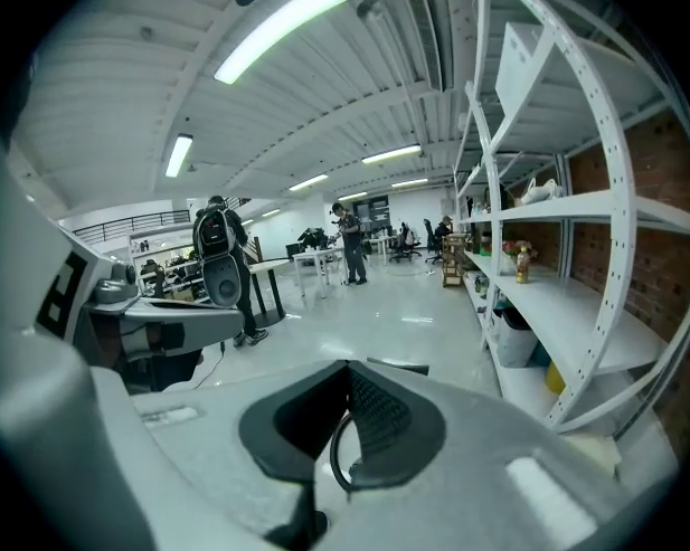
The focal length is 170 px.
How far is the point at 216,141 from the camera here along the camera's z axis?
1894 millimetres

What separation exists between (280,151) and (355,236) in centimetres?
211.6

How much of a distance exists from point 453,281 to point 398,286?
2.965 feet

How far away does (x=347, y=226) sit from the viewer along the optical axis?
2946 mm

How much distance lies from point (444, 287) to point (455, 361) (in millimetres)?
1628

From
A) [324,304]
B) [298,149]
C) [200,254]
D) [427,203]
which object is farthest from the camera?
[427,203]

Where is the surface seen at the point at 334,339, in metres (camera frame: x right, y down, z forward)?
(-0.101, 0.625, 1.596)

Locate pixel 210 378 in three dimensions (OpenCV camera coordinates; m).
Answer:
(-1.170, 0.889, 1.111)

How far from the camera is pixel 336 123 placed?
2011 millimetres

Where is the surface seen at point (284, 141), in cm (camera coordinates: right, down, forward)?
(-108.0, -236.8, 244.2)

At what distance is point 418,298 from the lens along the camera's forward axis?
86.59 inches

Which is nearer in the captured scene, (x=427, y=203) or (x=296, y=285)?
(x=296, y=285)

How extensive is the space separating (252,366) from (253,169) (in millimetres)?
3656

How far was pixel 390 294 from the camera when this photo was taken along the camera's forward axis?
8.267ft

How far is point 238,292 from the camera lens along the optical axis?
129.5cm

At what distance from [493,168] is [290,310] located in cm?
273.6

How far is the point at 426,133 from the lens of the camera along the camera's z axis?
2.653 meters

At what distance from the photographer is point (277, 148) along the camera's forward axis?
2.553 meters

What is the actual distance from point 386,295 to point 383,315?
0.631 metres

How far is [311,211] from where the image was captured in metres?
4.975

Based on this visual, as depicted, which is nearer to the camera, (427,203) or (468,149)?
(468,149)

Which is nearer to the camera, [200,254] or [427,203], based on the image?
[200,254]

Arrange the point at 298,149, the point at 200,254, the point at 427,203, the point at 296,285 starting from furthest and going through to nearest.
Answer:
the point at 427,203
the point at 296,285
the point at 298,149
the point at 200,254
